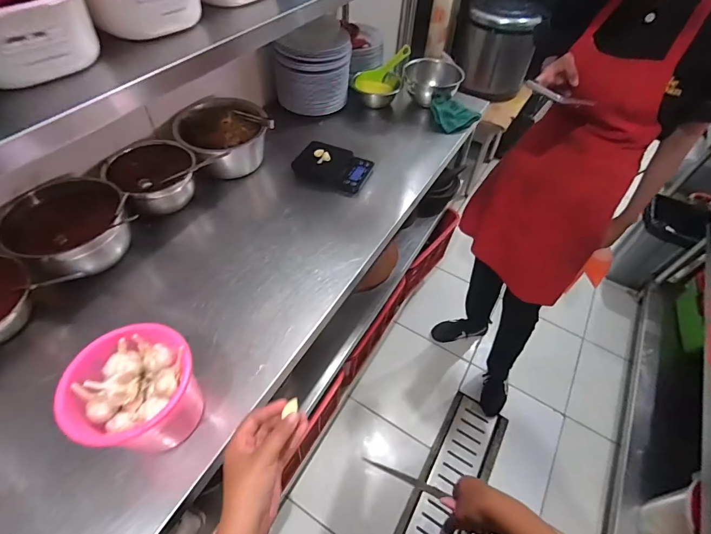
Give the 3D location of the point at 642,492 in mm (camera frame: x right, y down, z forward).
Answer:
(857, 674, 1105)

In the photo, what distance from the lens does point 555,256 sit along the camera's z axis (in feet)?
3.387

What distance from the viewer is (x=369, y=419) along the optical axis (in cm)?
138.4

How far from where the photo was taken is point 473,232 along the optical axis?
117.4 centimetres

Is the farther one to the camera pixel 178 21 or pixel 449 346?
pixel 449 346

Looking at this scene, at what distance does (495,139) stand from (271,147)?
1646 millimetres

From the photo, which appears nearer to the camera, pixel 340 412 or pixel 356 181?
pixel 356 181

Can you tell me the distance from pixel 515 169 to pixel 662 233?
41.05 inches

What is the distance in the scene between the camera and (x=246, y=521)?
34.4 centimetres

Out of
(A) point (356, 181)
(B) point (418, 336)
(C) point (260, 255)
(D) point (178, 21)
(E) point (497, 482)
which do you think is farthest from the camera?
(B) point (418, 336)

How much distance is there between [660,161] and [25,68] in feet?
3.974

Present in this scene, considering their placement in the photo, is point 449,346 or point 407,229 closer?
point 407,229

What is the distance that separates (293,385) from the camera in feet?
3.297

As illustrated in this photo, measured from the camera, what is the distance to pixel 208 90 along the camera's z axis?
3.498 ft

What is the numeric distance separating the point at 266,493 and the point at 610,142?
0.955 meters

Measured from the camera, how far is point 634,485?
1134 mm

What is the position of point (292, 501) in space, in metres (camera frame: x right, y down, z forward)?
(-0.207, 0.767, 1.211)

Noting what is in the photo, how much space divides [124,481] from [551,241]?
1072mm

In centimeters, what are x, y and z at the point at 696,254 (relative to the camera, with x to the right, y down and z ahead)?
(157.7, -5.6, 170.7)

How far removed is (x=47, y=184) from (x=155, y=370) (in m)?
0.498

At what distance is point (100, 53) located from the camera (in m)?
0.554

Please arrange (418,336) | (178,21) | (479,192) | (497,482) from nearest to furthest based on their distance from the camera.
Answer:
(178,21), (479,192), (497,482), (418,336)

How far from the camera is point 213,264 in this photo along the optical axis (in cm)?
77.5
